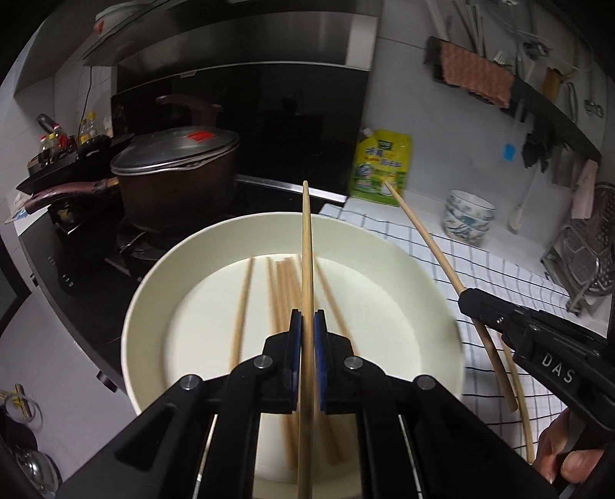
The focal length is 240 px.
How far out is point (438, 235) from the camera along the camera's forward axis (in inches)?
16.43

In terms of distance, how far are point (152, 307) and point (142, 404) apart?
0.321 feet

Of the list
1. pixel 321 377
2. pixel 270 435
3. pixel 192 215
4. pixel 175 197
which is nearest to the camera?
pixel 321 377

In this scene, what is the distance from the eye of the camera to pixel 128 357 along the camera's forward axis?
12.2cm

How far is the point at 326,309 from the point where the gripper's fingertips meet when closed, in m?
0.121

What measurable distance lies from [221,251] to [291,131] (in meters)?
0.333

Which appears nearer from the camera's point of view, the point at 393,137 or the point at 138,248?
the point at 138,248

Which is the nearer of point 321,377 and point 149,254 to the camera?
point 321,377

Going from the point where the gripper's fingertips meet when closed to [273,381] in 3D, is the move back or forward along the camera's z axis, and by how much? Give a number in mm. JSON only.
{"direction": "back", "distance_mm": 58}

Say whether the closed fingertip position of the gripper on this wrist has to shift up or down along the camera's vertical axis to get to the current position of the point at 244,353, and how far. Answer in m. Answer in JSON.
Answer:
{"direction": "down", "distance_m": 0.053}

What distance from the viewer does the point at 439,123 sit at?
16.17 inches

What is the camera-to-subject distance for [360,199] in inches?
20.86

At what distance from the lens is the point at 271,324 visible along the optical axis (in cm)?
22.6

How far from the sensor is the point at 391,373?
19.6cm

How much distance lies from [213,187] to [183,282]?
0.122 meters

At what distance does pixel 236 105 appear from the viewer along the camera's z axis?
1.453 feet

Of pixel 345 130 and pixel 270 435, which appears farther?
pixel 345 130

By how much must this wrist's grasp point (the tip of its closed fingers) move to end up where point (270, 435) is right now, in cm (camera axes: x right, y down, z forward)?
(-2.9, 10.4, 1.3)

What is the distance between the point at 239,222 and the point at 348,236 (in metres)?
0.132

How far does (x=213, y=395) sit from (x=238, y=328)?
0.514 ft

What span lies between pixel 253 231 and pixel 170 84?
1.819 feet

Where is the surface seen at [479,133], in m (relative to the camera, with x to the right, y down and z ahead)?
(0.400, -0.290, 0.381)

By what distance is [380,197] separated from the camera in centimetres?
52.2

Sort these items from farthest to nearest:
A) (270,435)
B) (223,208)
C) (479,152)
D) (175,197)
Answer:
1. (479,152)
2. (223,208)
3. (175,197)
4. (270,435)

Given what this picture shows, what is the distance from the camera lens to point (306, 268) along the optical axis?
0.489ft

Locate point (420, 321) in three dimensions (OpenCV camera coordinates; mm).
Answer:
(123, 69, 229)

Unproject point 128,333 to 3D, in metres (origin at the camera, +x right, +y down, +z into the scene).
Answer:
(-0.137, 0.058, 0.135)
